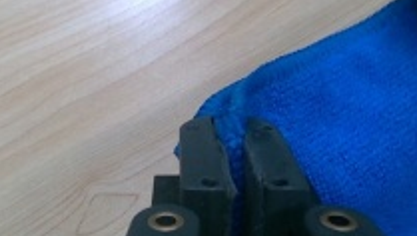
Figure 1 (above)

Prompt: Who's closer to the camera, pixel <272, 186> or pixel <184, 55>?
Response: Pixel <272, 186>

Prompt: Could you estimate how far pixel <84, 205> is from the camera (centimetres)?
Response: Approx. 18.7cm

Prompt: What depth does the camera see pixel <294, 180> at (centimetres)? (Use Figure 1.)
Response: Approx. 7.9cm

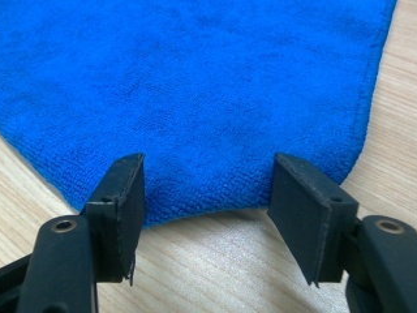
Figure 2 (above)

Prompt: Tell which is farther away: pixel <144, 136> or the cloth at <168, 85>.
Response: The cloth at <168, 85>

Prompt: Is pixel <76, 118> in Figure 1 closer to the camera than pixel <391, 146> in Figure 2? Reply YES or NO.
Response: NO

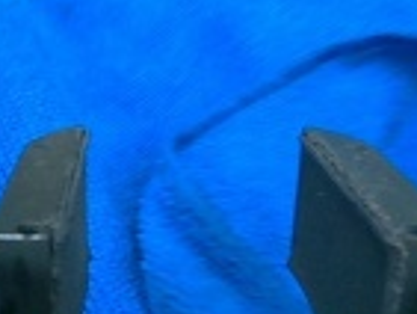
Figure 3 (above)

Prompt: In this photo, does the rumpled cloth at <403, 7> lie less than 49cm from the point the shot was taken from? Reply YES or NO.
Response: YES

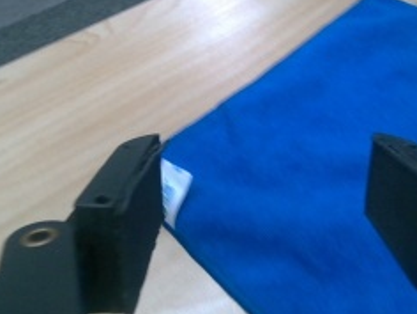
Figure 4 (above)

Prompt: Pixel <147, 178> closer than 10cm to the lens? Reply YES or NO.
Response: YES

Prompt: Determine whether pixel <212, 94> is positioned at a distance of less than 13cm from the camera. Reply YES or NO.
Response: NO

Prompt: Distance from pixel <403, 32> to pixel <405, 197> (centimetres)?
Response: Approx. 28.4cm

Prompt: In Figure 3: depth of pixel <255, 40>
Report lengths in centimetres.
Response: Approx. 18.8cm

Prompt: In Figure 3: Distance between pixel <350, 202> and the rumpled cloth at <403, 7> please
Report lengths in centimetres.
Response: Approx. 13.1cm

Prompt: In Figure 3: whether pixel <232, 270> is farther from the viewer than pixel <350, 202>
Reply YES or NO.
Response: YES

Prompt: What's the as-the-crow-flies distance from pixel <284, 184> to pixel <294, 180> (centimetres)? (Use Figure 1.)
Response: Approx. 0.2cm

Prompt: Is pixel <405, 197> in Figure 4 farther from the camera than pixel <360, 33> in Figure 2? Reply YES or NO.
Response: NO

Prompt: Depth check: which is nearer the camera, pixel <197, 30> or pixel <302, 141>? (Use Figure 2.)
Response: Pixel <302, 141>

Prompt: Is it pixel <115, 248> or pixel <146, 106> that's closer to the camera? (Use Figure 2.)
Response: Pixel <115, 248>

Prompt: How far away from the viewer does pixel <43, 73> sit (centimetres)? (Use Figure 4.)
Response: Approx. 31.0cm

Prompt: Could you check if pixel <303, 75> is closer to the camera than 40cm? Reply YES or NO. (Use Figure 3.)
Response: YES

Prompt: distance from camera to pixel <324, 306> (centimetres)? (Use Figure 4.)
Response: Approx. 20.6cm

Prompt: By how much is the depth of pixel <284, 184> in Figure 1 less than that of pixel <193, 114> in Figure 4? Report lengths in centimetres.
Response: 20.1cm

